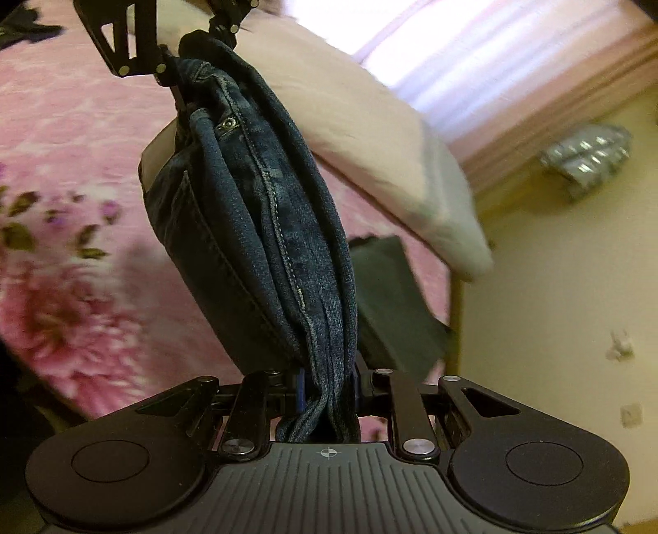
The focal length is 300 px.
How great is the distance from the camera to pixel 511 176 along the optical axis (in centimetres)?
146.5

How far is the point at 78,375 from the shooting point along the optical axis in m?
0.295

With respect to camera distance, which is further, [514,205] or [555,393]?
[514,205]

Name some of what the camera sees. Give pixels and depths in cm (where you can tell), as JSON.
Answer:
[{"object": "black garment", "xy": [391, 304], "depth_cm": 61.5}, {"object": "jeans", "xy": [263, 230]}]

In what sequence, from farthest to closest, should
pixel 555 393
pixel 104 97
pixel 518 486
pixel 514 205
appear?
pixel 514 205 → pixel 555 393 → pixel 104 97 → pixel 518 486

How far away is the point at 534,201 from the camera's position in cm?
154.5

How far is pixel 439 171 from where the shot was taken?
1.023 meters

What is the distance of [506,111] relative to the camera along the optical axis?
1.244 metres

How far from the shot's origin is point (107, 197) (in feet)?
1.374

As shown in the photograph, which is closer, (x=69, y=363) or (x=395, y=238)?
(x=69, y=363)

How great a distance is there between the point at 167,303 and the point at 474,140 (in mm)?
1694

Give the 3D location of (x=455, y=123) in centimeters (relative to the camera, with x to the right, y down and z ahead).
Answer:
(72.9, -87.3, 144.3)

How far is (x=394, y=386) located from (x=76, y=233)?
50.7 cm

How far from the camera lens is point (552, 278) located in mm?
1227

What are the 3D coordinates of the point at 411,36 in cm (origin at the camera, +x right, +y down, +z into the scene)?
(43.9, -123.6, 114.8)

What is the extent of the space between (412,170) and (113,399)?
37.62 inches

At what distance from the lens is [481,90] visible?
127.5cm

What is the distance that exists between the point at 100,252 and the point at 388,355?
529mm
